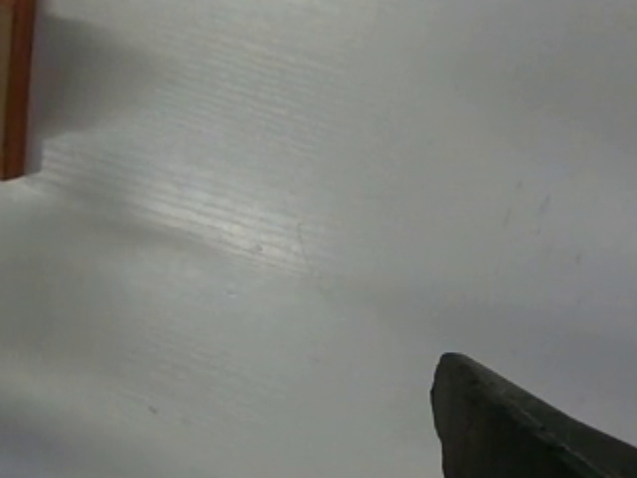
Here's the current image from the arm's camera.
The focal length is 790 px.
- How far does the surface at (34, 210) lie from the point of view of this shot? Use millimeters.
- 344 millimeters
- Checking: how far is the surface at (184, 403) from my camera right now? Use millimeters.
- 346 millimeters
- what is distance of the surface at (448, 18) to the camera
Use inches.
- 11.2 inches
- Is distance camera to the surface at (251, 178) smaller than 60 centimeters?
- Yes
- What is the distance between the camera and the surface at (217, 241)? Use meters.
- 0.325 meters
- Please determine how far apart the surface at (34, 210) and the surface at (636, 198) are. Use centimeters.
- 24.5 centimeters
